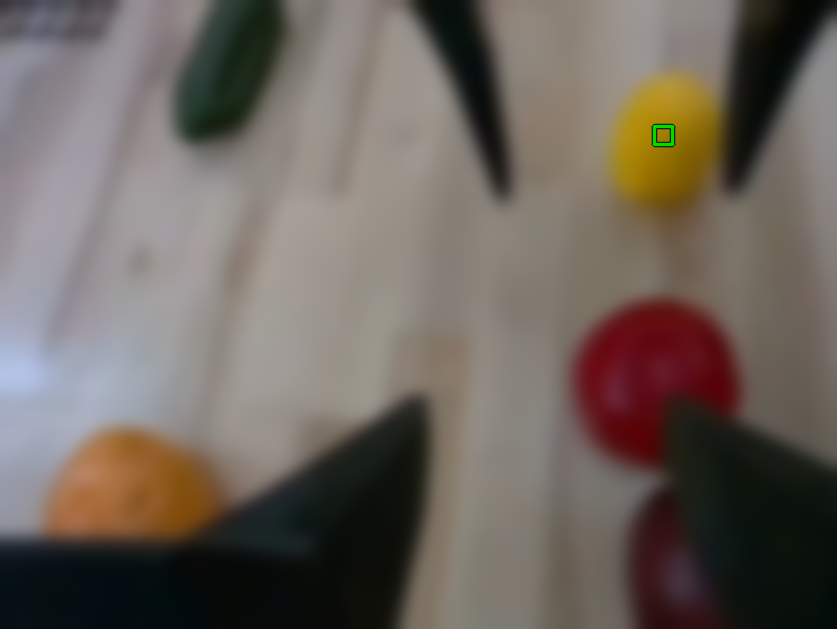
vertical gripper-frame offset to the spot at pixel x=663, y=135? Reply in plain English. Roughly 1.8 in up.
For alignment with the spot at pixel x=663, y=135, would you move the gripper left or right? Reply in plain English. Right!
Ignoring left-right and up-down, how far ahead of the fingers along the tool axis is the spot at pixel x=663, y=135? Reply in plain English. 6.9 in.
